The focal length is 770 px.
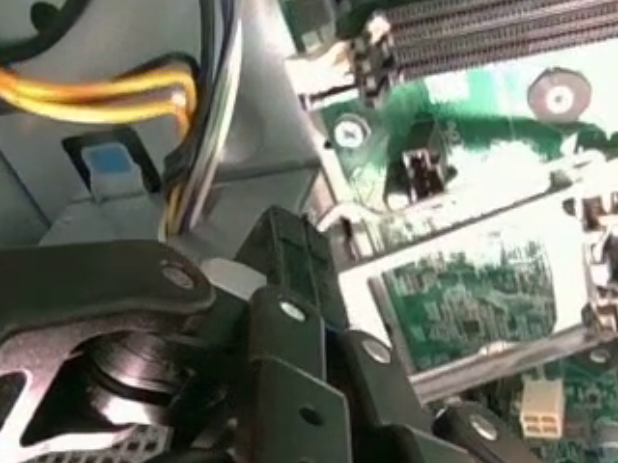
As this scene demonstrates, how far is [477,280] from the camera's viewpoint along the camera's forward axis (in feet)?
0.64

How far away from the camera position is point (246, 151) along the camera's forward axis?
7.90 inches

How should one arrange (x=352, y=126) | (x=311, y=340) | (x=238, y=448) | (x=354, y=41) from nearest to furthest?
(x=238, y=448) → (x=311, y=340) → (x=354, y=41) → (x=352, y=126)

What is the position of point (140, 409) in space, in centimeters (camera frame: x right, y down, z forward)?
(-2.5, 2.6, 10.8)

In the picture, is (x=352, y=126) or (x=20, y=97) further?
(x=352, y=126)

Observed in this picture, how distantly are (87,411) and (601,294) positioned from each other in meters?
0.12

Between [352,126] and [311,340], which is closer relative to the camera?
[311,340]

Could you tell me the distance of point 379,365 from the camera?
0.410ft

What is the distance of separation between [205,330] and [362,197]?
82 millimetres

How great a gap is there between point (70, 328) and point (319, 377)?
0.122 ft

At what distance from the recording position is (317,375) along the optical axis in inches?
4.37

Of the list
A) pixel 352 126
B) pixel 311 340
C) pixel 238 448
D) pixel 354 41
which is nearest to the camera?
pixel 238 448

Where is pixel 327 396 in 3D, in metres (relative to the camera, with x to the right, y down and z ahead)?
(0.002, 0.021, 0.098)

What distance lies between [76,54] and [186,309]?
11.4cm

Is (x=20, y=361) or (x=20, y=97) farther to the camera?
(x=20, y=97)

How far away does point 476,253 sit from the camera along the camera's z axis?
0.19 metres

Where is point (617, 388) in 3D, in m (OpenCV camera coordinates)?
(0.081, 0.042, 0.207)

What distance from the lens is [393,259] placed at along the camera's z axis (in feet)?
0.60

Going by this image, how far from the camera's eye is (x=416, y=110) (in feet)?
0.56

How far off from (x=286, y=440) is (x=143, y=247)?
0.04 metres

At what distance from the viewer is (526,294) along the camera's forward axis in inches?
7.63

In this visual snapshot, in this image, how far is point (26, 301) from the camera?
0.295 feet
